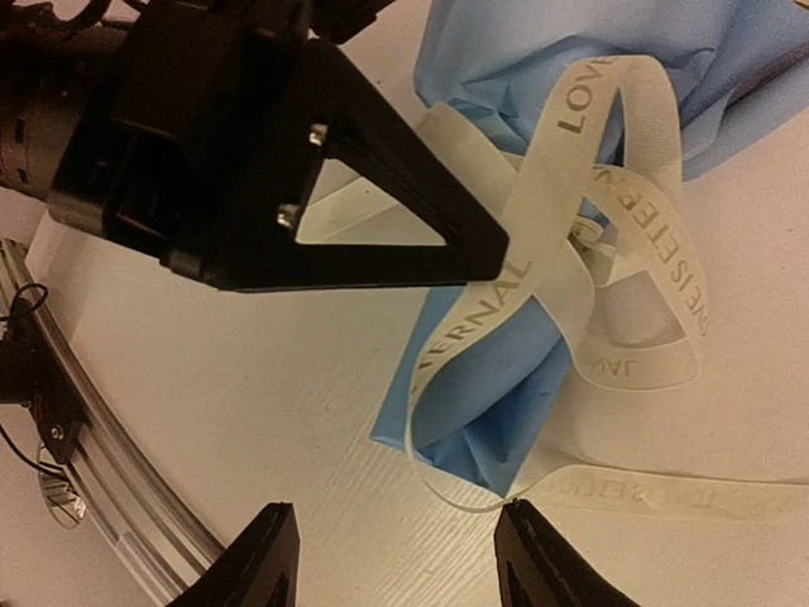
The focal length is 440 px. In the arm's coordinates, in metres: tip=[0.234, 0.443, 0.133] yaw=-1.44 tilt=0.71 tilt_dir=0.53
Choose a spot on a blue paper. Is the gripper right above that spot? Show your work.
Blue paper: pixel (493, 57)
Going straight down, the gripper lands at: (475, 451)
Error right in the picture ~ 0.027 m
Error up in the picture ~ 0.158 m
Picture right, in the arm's axes = (cos(yaw), sin(yaw)) = (cos(-1.44), sin(-1.44)) = (0.130, -0.991)
Picture up, in the arm's axes = (-sin(yaw), cos(yaw)) = (0.991, 0.130)
Move = error right * picture right + error up * picture up = 0.027 * (0.130, -0.991) + 0.158 * (0.991, 0.130) = (0.160, -0.006) m
New position = tip + move = (0.234, 0.443) + (0.160, -0.006) = (0.394, 0.437) m
Distance to move = sqrt(0.160**2 + (-0.006)**2) = 0.160 m
Lined up (within 0.02 m)? 0.160 >= 0.02, so no
